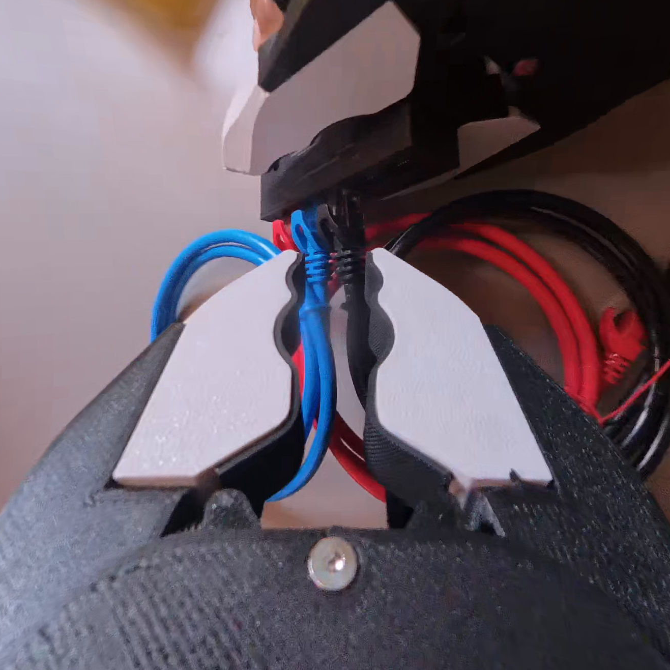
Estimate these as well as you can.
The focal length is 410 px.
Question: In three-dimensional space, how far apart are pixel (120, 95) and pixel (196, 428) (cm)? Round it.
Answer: 23 cm

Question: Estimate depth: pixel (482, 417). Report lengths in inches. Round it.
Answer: 3 in

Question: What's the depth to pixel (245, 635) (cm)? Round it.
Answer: 5 cm

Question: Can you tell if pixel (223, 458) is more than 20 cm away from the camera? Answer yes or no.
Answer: no

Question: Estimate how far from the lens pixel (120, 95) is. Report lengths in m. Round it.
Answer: 0.21 m

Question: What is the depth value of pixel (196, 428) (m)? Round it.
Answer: 0.07 m

